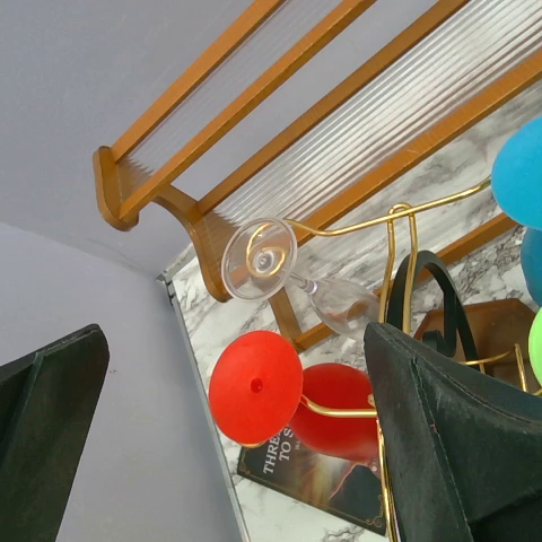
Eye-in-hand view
end effector lateral offset to the dark book ... Right 10.3cm
approach-axis distance from the gripper tips to the dark book ... 5.4cm
